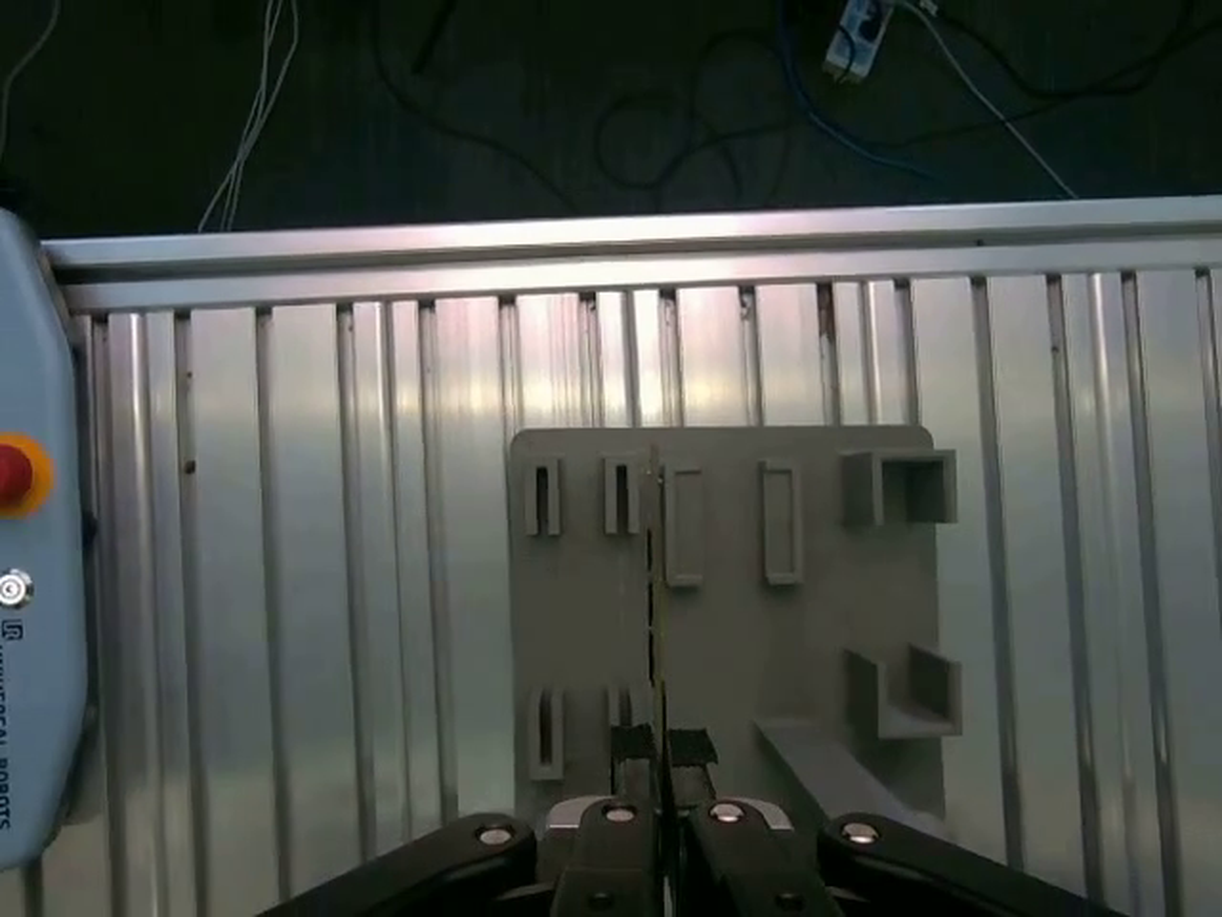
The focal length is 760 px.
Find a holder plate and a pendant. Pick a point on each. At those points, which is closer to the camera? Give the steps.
Holder plate: pixel (802, 633), depth ~ 36.4 cm
Pendant: pixel (39, 575), depth ~ 32.7 cm
Compare the depths: 32.7 < 36.4
Closer to the camera: pendant
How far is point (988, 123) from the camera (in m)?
1.26
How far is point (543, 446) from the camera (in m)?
0.36
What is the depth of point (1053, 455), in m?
0.38
